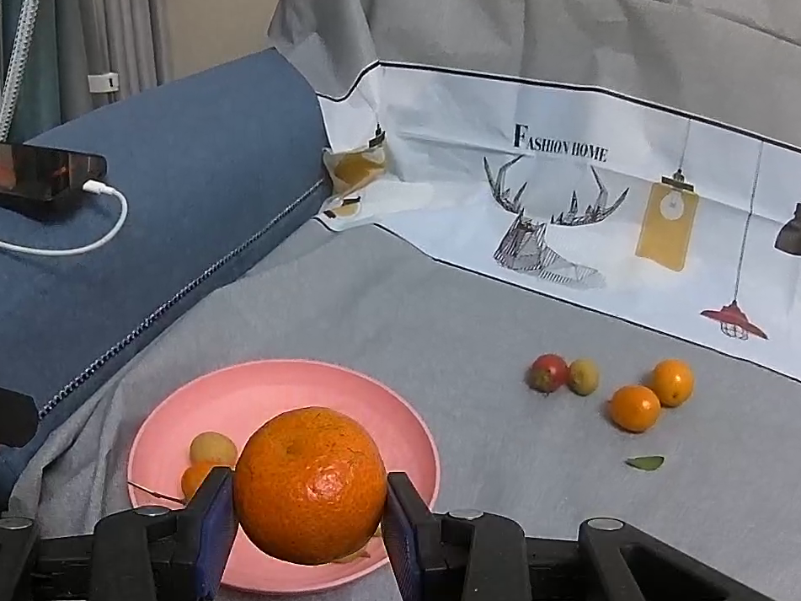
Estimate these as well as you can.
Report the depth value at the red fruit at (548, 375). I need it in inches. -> around 19.0 inches
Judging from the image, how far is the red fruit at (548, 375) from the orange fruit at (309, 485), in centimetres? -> around 40.5 centimetres
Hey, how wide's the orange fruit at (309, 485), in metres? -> around 0.032 metres
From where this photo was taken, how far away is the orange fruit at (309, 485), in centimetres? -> around 12.4 centimetres
